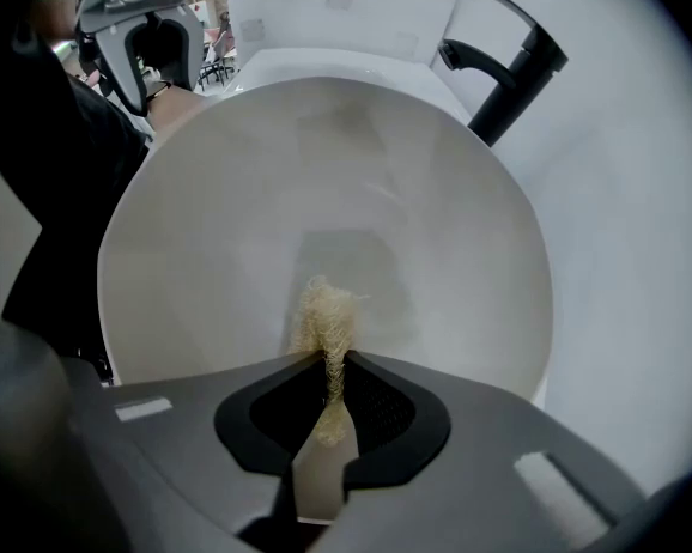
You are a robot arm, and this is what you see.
depth reading for the point at x=285, y=239:
15.4 centimeters.
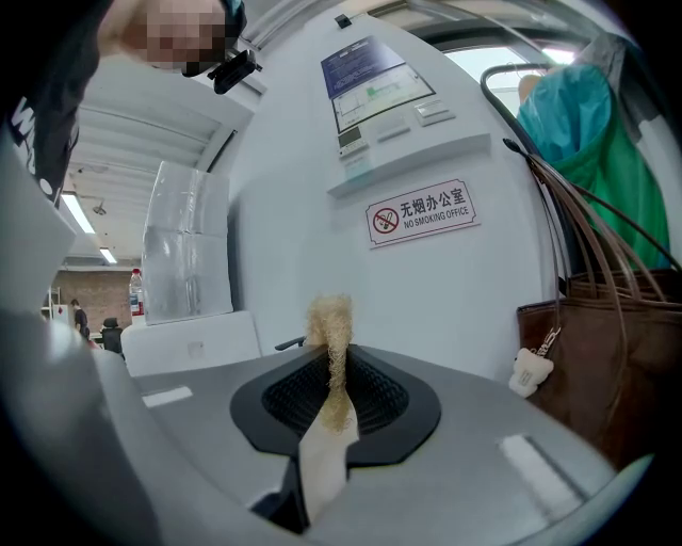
depth reading for the point at x=275, y=213:
58.6 centimeters.
